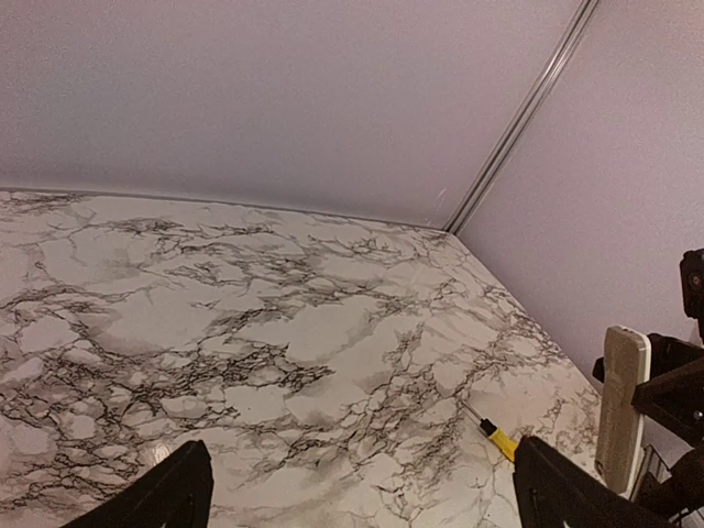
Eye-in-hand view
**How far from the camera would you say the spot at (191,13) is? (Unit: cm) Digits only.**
36.4

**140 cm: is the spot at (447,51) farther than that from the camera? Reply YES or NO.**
NO

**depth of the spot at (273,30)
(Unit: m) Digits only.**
0.435

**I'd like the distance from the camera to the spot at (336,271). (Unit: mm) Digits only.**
547

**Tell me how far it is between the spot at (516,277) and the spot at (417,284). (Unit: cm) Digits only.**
34.1

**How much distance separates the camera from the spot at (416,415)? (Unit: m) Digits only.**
0.391

